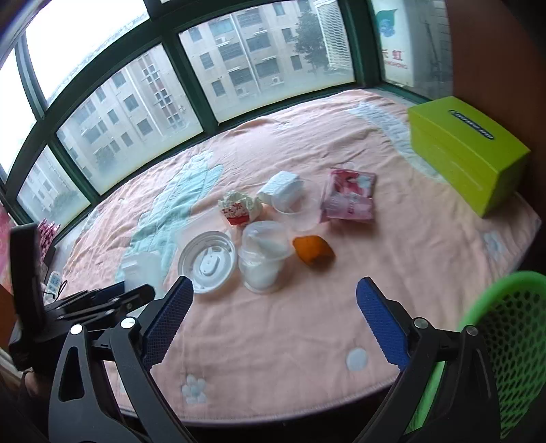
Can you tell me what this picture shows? A robot gripper's dark jaws reach over a pale pink patterned tablecloth holding a few small items, with a green box, a green basket and large windows around it.
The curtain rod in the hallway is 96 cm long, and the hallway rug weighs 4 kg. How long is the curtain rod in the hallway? 96 cm
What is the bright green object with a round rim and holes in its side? A plastic basket
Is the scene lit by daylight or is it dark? Lit by daylight
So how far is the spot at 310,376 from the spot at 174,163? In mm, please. ~657 mm
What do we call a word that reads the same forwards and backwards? A word that reads the same in both directions is called a palindrome.
